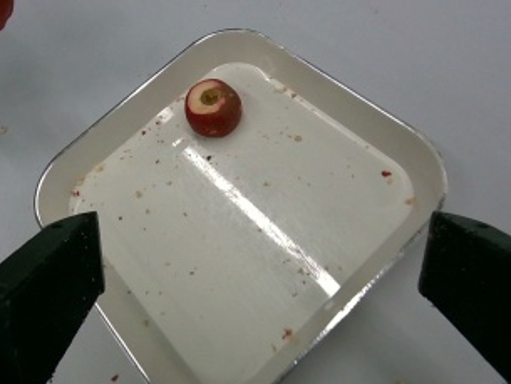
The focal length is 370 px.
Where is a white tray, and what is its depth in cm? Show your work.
Position in the image: (260, 220)
Opposite edges: (109, 326), (350, 90)
Span in the image = sqrt((350 - 109)^2 + (326 - 90)^2) = 337 px
Real span: about 15.1 cm
Depth = focal length * real span / span in the image = 370 * 15.1 / 337 = 16.6 cm
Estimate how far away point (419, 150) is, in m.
0.16
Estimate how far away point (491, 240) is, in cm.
7.3
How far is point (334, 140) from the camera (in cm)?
18.0
